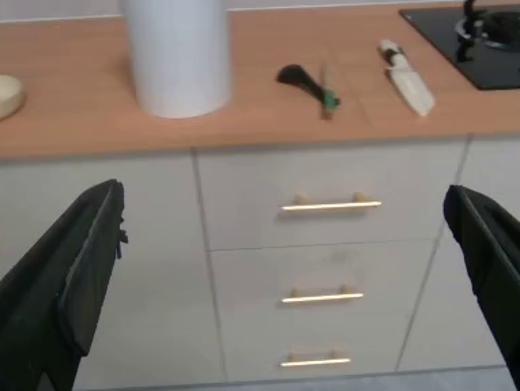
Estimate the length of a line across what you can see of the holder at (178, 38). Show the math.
Real size ≈ 12.4 cm
Edge pixels: (130, 42), (227, 34)
Size in pixels = √((227 − 130)² + (42 − 34)²) = 97 px
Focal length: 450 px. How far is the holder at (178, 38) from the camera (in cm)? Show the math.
Distance from the camera = focal length × real size ÷ size in pixels = 450 × 12.4 ÷ 97 = 57.5 cm
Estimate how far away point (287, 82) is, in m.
0.687
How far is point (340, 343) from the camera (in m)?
0.940
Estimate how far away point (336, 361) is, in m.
0.952
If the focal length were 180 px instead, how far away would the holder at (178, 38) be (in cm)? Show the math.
Distance from the camera = focal length × real size ÷ size in pixels = 180 × 12.4 ÷ 97 = 23.0 cm
